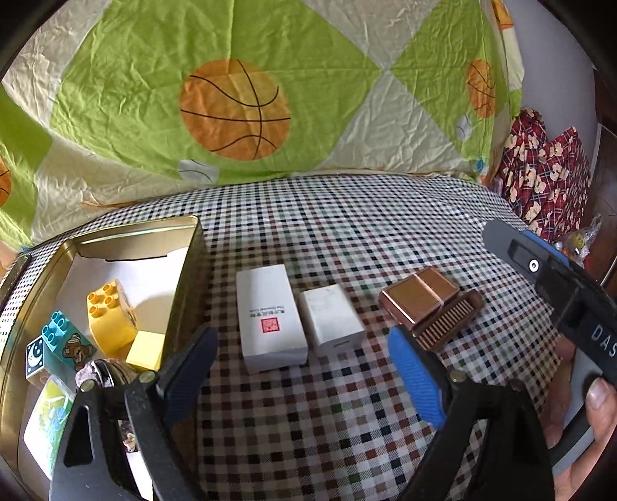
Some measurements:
The distance from the camera to the surface at (320, 150) comes out to 34.6 cm.
The distance from the camera to the checked cloth near (347, 232) is 27.3 cm.
The distance separating the surface at (275, 202) and the checked cloth near (347, 232) is roughly 11.2 cm.
In this image, the depth of the surface at (430, 112) is roughly 33.8 cm.
The gold tin near (184, 277) has a depth from the camera of 14.6 cm.
Depth comparison of the surface at (275, 202) and the surface at (383, 186): the farther is the surface at (383, 186).
The surface at (430, 373) lies at roughly 6.8 cm from the camera.
